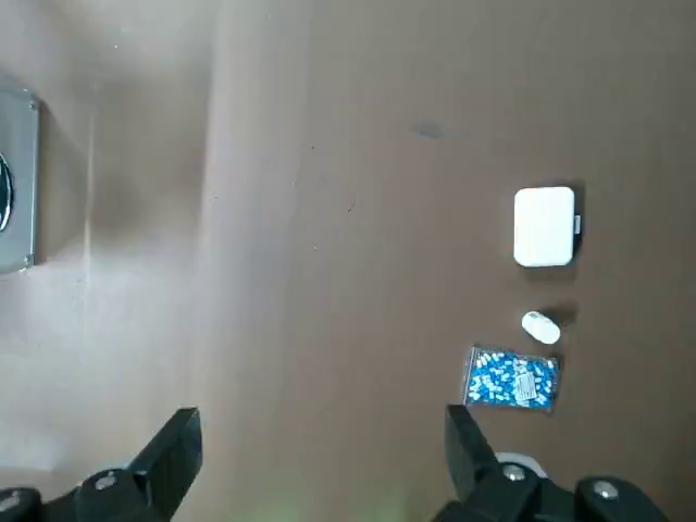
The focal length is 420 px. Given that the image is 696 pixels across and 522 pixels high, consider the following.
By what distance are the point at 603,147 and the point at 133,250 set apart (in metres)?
0.688

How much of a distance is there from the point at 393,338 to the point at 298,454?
241 millimetres

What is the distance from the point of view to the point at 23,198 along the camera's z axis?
0.573 meters

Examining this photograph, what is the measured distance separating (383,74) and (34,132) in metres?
0.484

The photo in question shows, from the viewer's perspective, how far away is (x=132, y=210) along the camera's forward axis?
0.602 m

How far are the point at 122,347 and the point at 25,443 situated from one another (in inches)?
9.18

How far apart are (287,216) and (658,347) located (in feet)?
1.941

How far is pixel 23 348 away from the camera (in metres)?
0.639

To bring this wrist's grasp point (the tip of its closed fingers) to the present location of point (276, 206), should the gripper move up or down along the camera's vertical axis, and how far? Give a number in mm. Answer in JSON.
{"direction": "up", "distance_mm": 136}

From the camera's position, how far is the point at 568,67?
0.570m

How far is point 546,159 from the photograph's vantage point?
590 millimetres

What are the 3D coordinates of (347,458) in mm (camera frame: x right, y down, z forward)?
(-3, 310, 665)

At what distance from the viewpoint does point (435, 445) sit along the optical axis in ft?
2.168

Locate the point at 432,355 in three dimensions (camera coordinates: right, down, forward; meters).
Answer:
(0.125, 0.140, 0.637)

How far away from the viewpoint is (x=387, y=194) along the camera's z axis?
1.963 feet

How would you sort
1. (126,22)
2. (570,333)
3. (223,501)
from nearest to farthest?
(126,22) < (570,333) < (223,501)

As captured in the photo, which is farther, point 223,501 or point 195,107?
point 223,501

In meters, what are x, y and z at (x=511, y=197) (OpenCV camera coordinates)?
(0.231, -0.093, 0.599)

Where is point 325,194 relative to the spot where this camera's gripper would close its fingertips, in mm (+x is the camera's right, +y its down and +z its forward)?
(-25, -152, 443)

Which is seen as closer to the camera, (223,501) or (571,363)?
(571,363)

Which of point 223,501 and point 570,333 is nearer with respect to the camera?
point 570,333

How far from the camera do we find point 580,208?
0.600 metres

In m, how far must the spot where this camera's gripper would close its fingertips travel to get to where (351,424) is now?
0.538

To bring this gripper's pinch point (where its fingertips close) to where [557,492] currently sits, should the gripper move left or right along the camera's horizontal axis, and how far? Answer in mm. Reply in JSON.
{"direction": "right", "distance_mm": 58}

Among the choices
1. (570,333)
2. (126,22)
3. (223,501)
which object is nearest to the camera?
(126,22)

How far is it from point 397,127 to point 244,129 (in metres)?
0.213

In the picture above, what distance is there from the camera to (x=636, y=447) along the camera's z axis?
2.169ft
